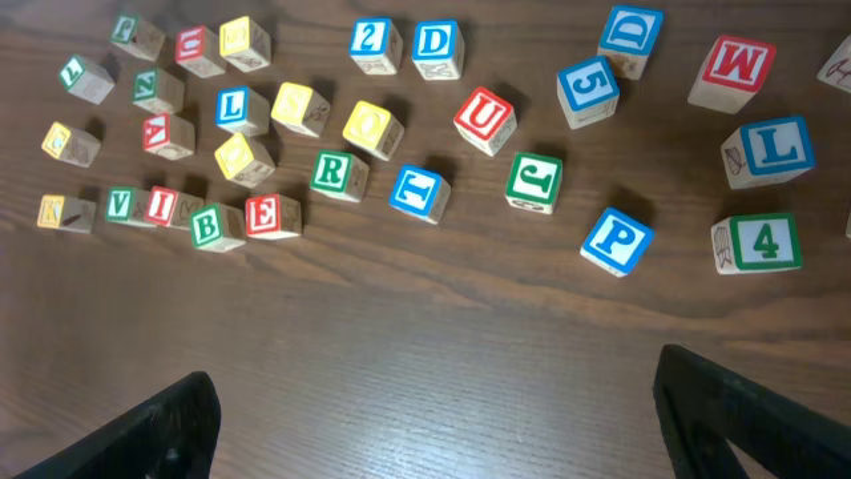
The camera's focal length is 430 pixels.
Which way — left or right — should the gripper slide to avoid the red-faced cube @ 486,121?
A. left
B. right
A
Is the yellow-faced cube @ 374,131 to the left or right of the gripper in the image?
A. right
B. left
B
